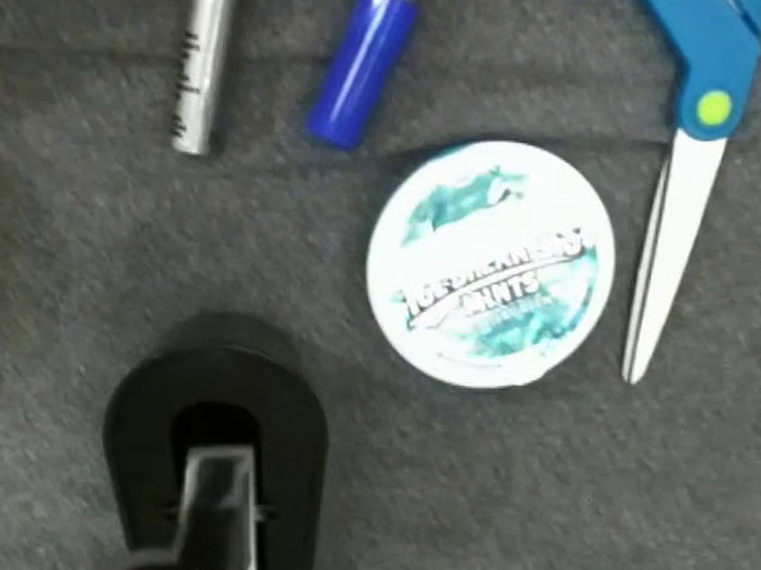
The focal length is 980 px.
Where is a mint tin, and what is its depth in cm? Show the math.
Pixel: (494, 244)
Opposite edges: (367, 264), (614, 264)
Span in pixels = 614 − 367 = 247 px
Real span ≈ 7.8 cm
Depth = focal length × real span ÷ span in pixels = 980 × 7.8 ÷ 247 = 30.9 cm
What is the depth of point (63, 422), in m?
0.34
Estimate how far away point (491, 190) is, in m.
0.30
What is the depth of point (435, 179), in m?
0.30
